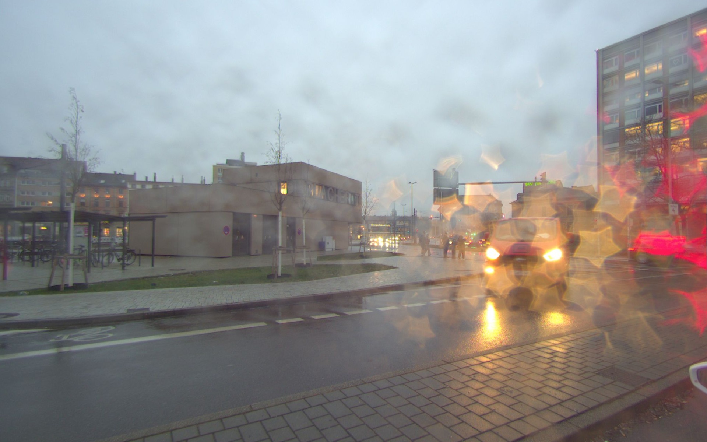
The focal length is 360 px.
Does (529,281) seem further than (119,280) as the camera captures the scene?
No

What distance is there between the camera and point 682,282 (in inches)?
409

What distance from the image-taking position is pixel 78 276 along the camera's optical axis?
13856 millimetres

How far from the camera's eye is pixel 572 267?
9.07 metres

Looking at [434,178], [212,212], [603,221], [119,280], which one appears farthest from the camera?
[603,221]

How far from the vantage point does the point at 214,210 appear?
75.6ft

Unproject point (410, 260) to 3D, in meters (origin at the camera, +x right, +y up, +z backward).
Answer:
(3.06, -1.99, -20.28)

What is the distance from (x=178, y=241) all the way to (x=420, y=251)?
17.5 m

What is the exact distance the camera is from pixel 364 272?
13580mm

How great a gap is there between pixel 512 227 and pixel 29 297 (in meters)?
12.0

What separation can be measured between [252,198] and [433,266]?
14902 mm

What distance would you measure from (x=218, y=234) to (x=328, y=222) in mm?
14266

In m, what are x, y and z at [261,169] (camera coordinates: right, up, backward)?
(-8.63, 4.68, -32.90)

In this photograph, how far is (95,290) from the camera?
9.50 m

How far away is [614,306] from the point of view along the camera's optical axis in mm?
7154

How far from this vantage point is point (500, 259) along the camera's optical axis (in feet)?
31.7

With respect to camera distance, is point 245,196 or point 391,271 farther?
point 245,196

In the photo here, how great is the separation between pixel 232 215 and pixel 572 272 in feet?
64.7

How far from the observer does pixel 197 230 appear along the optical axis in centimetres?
2359

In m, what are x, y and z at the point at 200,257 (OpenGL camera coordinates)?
(-9.81, -2.02, -22.82)

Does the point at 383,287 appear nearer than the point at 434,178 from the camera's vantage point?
Yes

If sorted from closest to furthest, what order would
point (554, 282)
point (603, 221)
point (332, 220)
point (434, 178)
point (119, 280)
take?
1. point (554, 282)
2. point (119, 280)
3. point (434, 178)
4. point (332, 220)
5. point (603, 221)

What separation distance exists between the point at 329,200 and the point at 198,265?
18.6m
